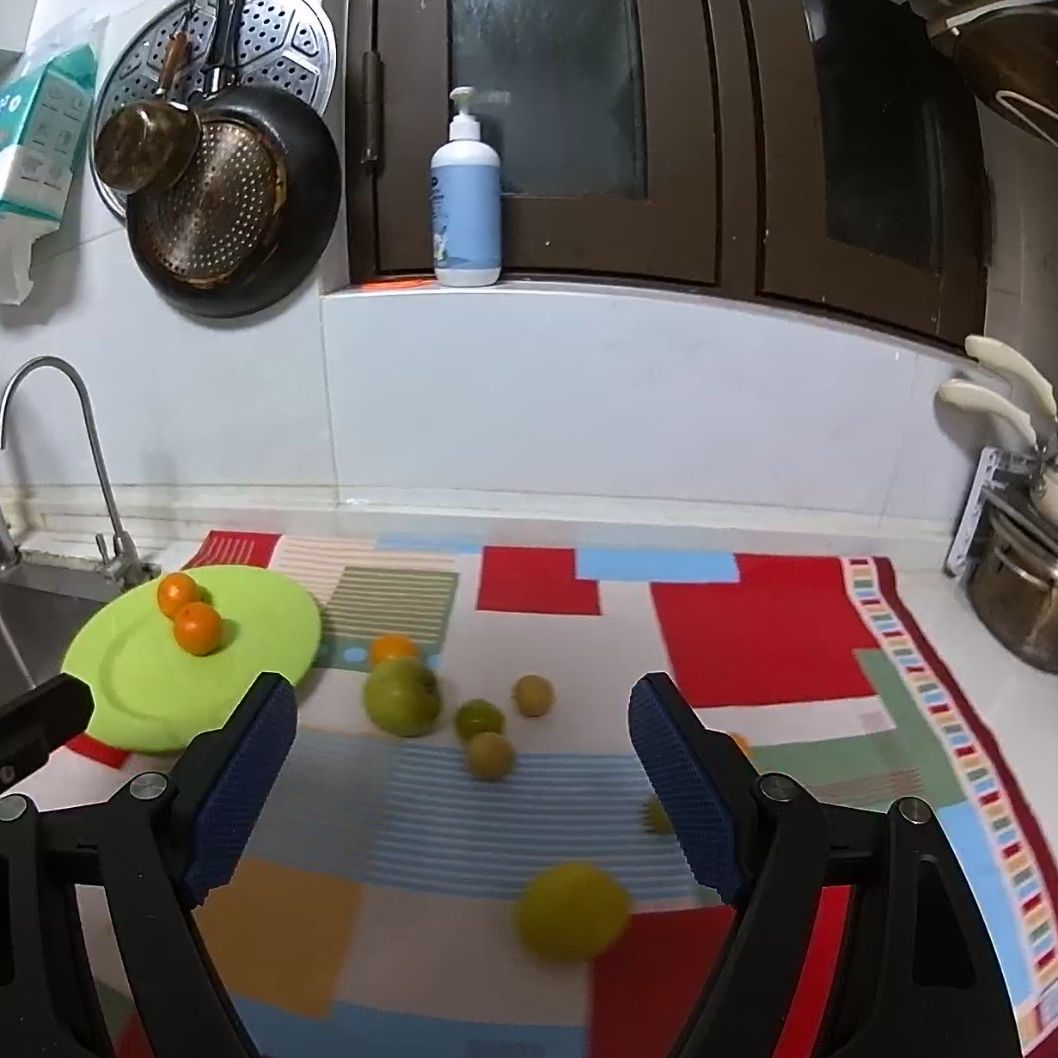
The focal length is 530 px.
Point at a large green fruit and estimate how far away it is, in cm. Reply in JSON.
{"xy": [400, 687], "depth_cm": 30.0}
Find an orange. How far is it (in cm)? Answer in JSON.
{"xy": [198, 621], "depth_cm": 36.3}
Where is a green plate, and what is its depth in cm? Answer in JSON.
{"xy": [155, 694], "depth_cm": 32.8}
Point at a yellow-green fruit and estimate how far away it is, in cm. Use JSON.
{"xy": [571, 912], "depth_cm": 17.2}
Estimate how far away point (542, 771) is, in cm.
29.0
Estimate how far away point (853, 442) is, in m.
0.422
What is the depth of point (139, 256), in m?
0.383
